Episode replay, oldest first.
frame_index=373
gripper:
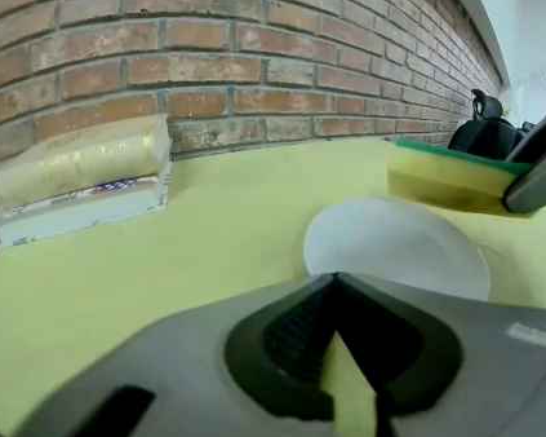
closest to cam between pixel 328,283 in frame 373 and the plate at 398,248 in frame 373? pixel 328,283 in frame 373
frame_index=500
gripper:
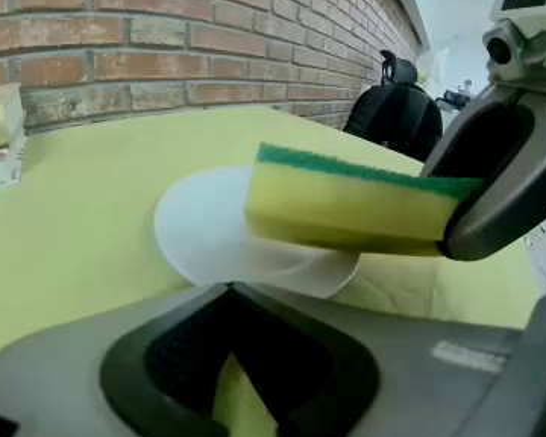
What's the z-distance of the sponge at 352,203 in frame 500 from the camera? 10.0 cm
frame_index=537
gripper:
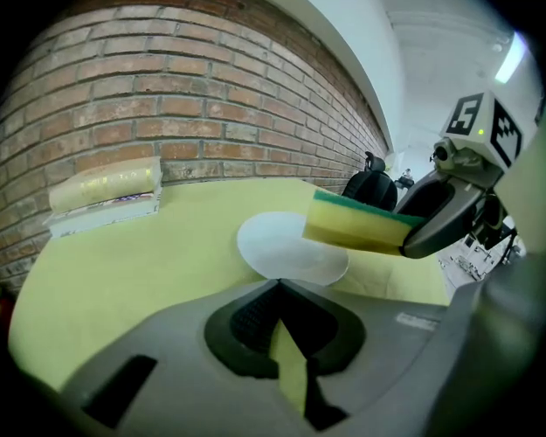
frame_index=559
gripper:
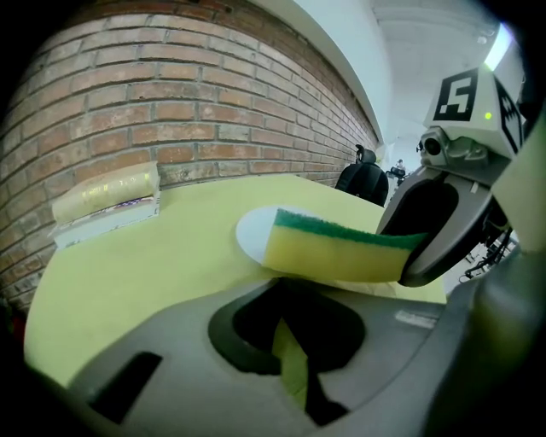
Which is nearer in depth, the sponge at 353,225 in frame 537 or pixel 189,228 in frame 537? the sponge at 353,225 in frame 537
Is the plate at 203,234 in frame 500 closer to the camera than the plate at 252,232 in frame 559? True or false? true
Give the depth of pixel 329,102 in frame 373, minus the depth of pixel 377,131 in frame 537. -73.0 cm
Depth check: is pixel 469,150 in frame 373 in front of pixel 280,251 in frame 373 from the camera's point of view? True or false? false
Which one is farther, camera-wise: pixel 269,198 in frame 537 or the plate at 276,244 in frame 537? pixel 269,198 in frame 537
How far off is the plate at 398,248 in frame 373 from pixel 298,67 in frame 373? 38.5 cm
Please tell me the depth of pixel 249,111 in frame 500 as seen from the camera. 48.9 cm
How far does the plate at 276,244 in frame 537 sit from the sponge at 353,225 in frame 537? 10.2 cm
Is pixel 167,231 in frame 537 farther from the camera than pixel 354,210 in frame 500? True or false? true
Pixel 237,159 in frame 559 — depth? 41.6 cm
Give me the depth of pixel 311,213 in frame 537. 10.9 cm
